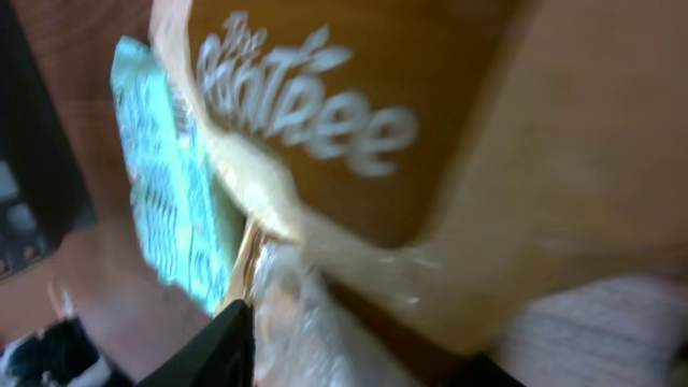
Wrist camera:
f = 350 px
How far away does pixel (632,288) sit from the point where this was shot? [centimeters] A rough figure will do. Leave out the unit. 9
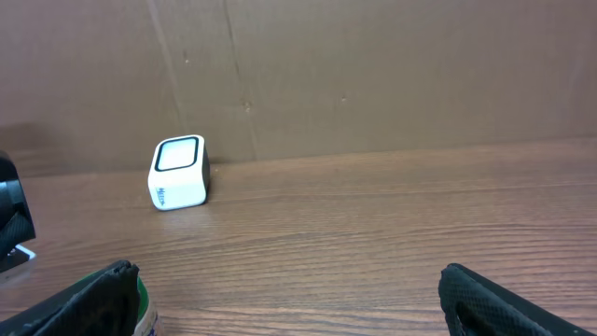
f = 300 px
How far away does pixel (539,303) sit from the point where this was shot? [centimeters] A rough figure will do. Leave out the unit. 28
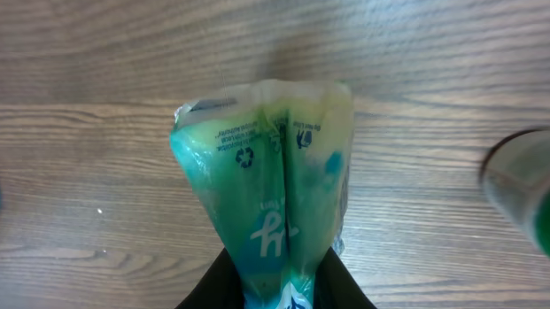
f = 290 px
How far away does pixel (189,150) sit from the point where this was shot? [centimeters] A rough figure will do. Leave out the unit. 6
